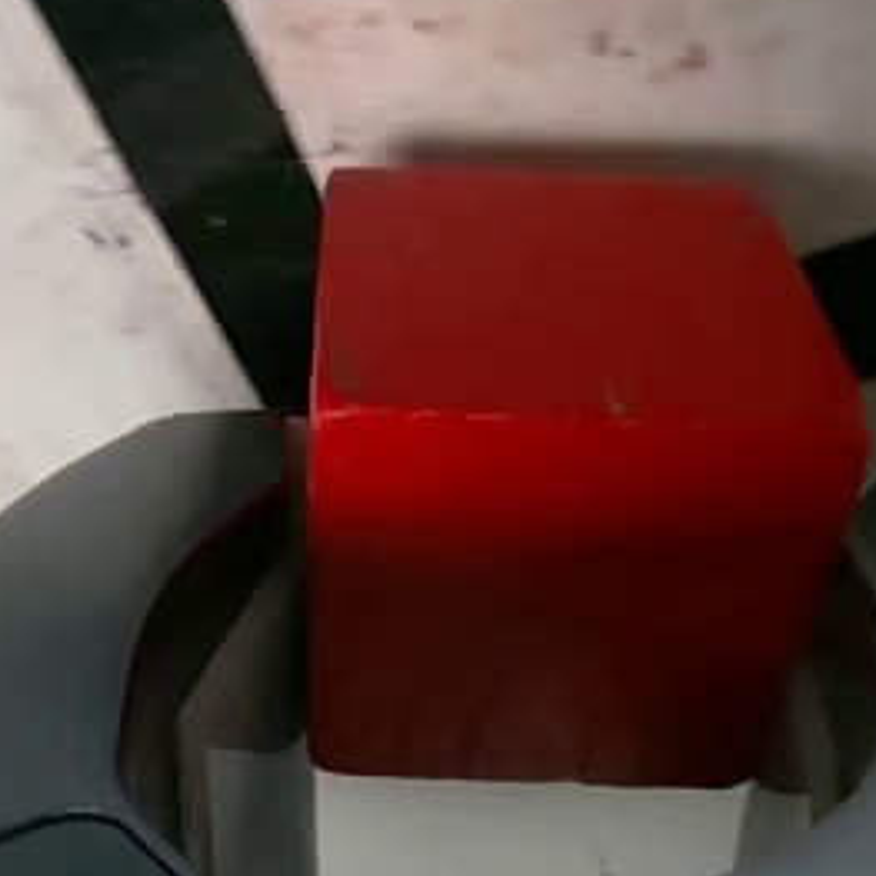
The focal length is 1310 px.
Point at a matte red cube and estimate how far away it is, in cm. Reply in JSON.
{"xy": [587, 414], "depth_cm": 8.8}
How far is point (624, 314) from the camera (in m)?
0.098
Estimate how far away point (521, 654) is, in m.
0.101
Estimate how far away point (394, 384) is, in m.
0.091
